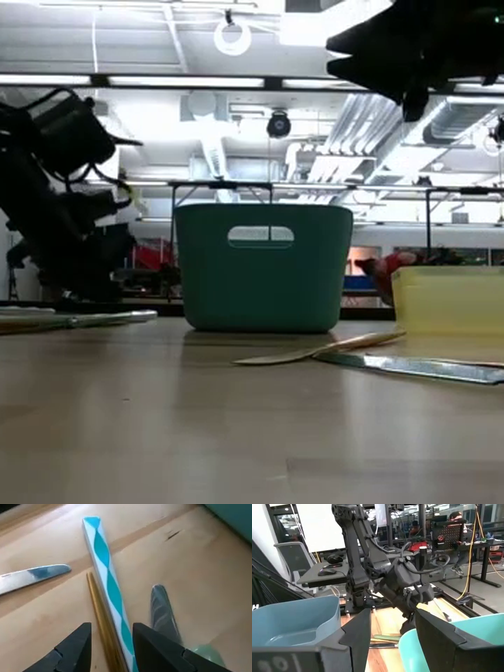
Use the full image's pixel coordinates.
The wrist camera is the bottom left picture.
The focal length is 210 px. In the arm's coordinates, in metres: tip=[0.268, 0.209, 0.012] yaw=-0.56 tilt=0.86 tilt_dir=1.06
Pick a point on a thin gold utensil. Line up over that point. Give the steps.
Thin gold utensil: at (104, 623)
Spot straight below the gripper: (114, 643)
Error right in the image: about -0.007 m
Error up in the image: about 0.012 m
Image right, in the arm's axes = (cos(yaw), sin(yaw)) = (cos(-0.56), sin(-0.56)) = (0.847, -0.531)
Image up, in the arm's axes = (-sin(yaw), cos(yaw)) = (0.531, 0.847)
Move = error right * image right + error up * image up = -0.007 * (0.847, -0.531) + 0.012 * (0.531, 0.847) = (0.000, 0.014) m
Target = tip + move = (0.268, 0.209) + (0.000, 0.014) = (0.268, 0.223) m
Length of the move = sqrt(0.000^2 + 0.014^2) = 0.014 m
Lined up before moving (within 0.02 m)? 0.014 < 0.02, so yes
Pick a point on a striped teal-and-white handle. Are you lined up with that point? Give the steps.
Striped teal-and-white handle: at (106, 565)
Spot straight below the gripper: (114, 643)
Error right in the image: about -0.004 m
Error up in the image: about 0.053 m
Image right, in the arm's axes = (cos(yaw), sin(yaw)) = (cos(-0.56), sin(-0.56)) = (0.847, -0.531)
Image up, in the arm's axes = (-sin(yaw), cos(yaw)) = (0.531, 0.847)
Move = error right * image right + error up * image up = -0.004 * (0.847, -0.531) + 0.053 * (0.531, 0.847) = (0.025, 0.047) m
Target = tip + move = (0.268, 0.209) + (0.025, 0.047) = (0.293, 0.256) m
Length of the move = sqrt(0.025^2 + 0.047^2) = 0.053 m
Lined up (within 0.02 m)? 0.053 >= 0.02, so no
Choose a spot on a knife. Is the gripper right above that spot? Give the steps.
Knife: at (0, 588)
Spot straight below the gripper: (114, 643)
Error right in the image: about -0.080 m
Error up in the image: about 0.041 m
Image right, in the arm's axes = (cos(yaw), sin(yaw)) = (cos(-0.56), sin(-0.56)) = (0.847, -0.531)
Image up, in the arm's axes = (-sin(yaw), cos(yaw)) = (0.531, 0.847)
Move = error right * image right + error up * image up = -0.080 * (0.847, -0.531) + 0.041 * (0.531, 0.847) = (-0.046, 0.077) m
Target = tip + move = (0.268, 0.209) + (-0.046, 0.077) = (0.222, 0.286) m
Length of the move = sqrt((-0.046)^2 + 0.077^2) = 0.090 m
Lined up (within 0.02 m)? 0.090 >= 0.02, so no
